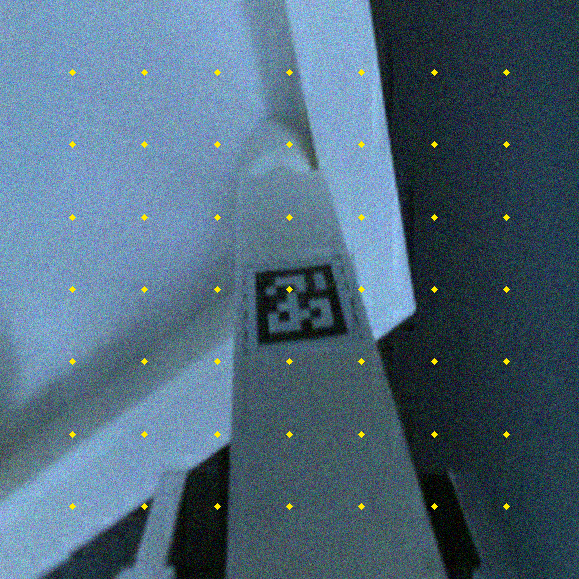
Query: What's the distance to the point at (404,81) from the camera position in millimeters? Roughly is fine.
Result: 179
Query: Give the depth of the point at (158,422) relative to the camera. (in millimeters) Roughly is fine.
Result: 177
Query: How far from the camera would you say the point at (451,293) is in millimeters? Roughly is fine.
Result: 208
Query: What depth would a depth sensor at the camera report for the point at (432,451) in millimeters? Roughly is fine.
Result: 232
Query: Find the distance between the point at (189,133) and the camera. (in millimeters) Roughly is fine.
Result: 174
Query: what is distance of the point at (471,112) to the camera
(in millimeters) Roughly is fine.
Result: 185
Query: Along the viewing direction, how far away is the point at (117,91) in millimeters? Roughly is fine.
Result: 167
